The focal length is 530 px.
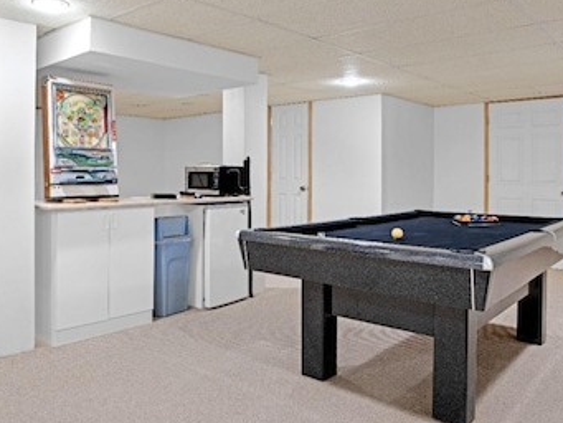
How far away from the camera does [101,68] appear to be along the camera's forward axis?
3941 millimetres

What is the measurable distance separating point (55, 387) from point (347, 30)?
3001 mm

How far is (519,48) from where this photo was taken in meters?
4.38

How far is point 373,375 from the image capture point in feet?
10.6

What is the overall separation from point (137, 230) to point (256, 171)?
61.8 inches

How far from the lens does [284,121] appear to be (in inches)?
312

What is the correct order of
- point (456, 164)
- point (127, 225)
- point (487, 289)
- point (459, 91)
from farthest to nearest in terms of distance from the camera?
1. point (456, 164)
2. point (459, 91)
3. point (127, 225)
4. point (487, 289)

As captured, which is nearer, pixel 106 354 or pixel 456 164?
pixel 106 354

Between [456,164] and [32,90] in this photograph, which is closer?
[32,90]

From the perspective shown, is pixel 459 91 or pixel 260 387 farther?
pixel 459 91

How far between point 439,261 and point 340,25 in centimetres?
199

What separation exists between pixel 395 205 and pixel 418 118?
1404 mm

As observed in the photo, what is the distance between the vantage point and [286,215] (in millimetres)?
8021

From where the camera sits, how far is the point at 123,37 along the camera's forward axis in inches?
138

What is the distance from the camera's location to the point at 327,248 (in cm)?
275

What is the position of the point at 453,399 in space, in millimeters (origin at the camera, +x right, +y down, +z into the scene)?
(801, 883, 2647)

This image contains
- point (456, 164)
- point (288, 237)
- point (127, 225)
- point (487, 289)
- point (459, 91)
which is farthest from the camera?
point (456, 164)

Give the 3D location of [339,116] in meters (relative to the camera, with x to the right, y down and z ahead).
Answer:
(0.77, -1.31, 7.24)

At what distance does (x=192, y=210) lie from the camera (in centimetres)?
460

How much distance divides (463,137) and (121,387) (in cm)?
626

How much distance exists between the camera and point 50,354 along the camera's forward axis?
132 inches

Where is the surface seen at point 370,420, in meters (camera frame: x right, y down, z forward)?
(0.42, 1.00, 2.66)

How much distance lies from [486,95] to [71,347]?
570cm
